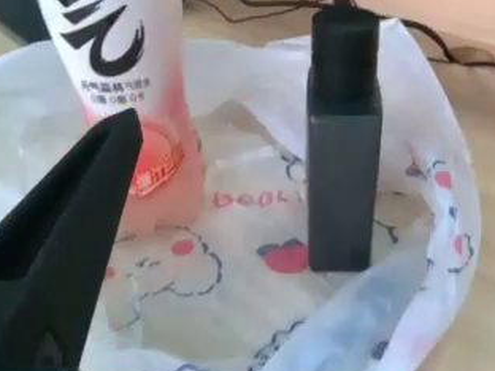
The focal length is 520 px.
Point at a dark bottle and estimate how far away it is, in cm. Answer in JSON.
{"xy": [343, 89], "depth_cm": 24.3}
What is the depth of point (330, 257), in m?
0.292
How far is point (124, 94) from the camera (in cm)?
26.1
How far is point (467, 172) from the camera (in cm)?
31.4
